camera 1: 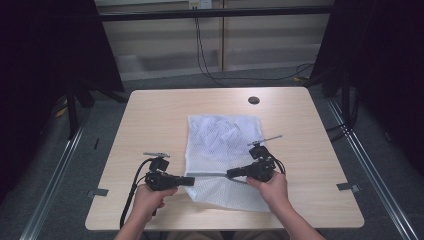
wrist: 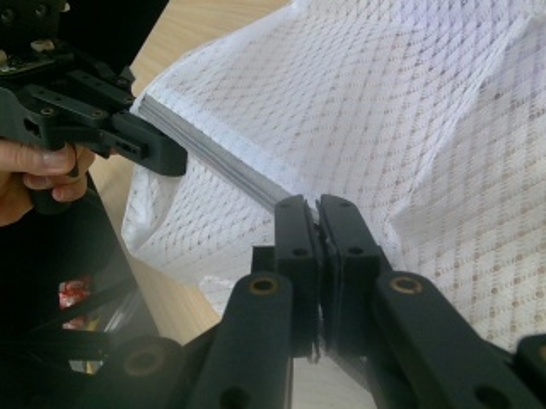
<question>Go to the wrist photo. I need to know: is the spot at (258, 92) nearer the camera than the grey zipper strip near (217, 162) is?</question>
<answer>No</answer>
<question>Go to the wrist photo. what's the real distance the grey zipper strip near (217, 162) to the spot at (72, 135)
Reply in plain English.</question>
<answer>Between the grey zipper strip near (217, 162) and the spot at (72, 135), the distance is 3.1 in.</answer>
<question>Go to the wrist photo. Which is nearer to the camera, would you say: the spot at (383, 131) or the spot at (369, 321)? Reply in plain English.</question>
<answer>Of the spot at (383, 131) and the spot at (369, 321), the one in front from the camera's view is the spot at (369, 321).</answer>
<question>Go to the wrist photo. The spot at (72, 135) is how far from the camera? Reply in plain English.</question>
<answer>The spot at (72, 135) is at a depth of 7.0 in.</answer>
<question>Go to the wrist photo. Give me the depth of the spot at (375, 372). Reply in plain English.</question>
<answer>Along the camera's viewing axis, the spot at (375, 372) is 2.8 in out.</answer>
